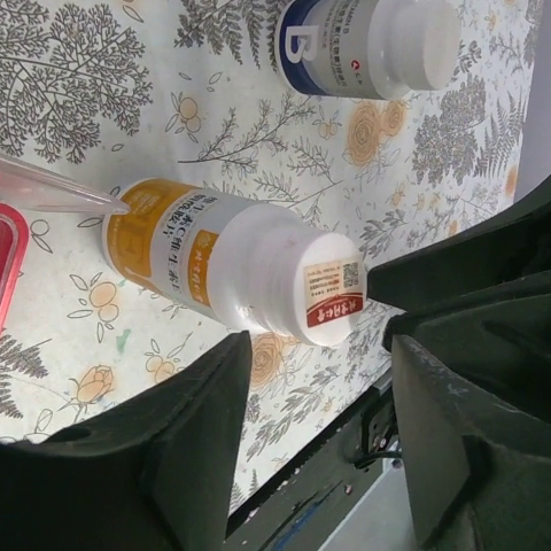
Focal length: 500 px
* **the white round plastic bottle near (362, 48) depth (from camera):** 0.23 m
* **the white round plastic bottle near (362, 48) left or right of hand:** right
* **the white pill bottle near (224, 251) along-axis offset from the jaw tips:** 0.03 m
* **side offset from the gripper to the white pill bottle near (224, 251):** left 0.03 m
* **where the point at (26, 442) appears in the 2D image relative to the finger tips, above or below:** below
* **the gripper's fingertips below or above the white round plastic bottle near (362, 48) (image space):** below
